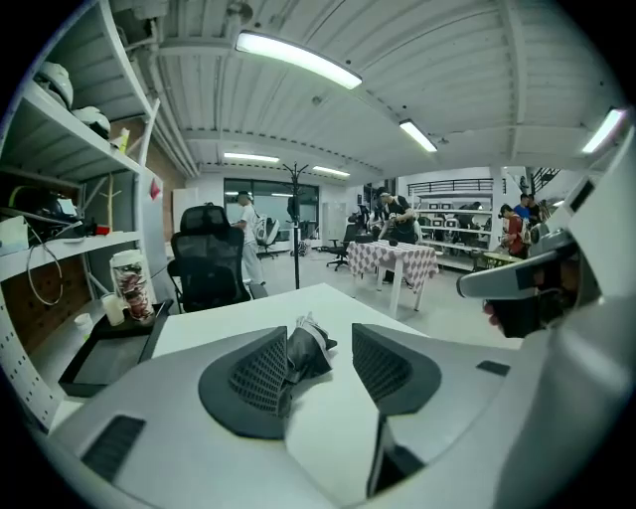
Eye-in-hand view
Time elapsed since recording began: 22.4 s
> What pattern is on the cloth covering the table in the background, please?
A red and white checked pattern
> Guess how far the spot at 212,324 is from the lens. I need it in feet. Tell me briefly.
Somewhere near 1.1 ft.
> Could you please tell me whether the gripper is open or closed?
The gripper is open, with a gap between its two fingers.
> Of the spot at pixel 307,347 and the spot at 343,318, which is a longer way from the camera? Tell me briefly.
The spot at 343,318 sits farther back.
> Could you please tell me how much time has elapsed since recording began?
22.4 s
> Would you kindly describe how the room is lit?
The room is brightly lit by long white light fixtures on the ceiling.
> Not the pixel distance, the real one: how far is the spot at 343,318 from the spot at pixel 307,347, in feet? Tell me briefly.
0.6 ft
